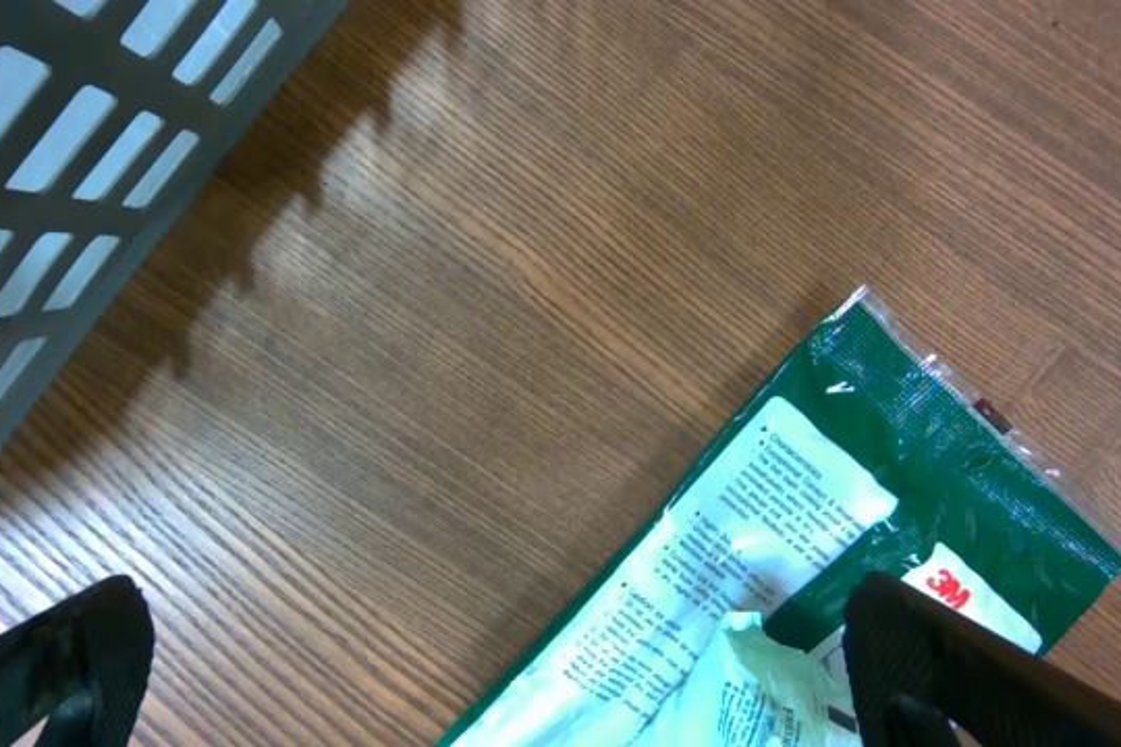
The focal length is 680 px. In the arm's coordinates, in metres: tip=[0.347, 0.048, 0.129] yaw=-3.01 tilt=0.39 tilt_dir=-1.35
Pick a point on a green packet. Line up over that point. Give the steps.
Green packet: at (866, 474)
Going straight down, the gripper lands at: (517, 445)
Gap right in the picture ≈ 0.116 m
Gap up in the picture ≈ -0.007 m
Picture right, in the arm's axes = (cos(yaw), sin(yaw)) = (cos(-3.01), sin(-3.01)) = (-0.991, -0.131)
Picture up, in the arm's axes = (-sin(yaw), cos(yaw)) = (0.131, -0.991)
Move = gap right × picture right + gap up × picture up = 0.116 × (-0.991, -0.131) + (-0.007) × (0.131, -0.991) = (-0.116, -0.008) m
New position = tip + move = (0.347, 0.048) + (-0.116, -0.008) = (0.231, 0.040) m
Length of the move = √((-0.116)² + (-0.008)²) = 0.116 m
Lined up to begin with (within 0.02 m)? 0.116 ≥ 0.02, so no
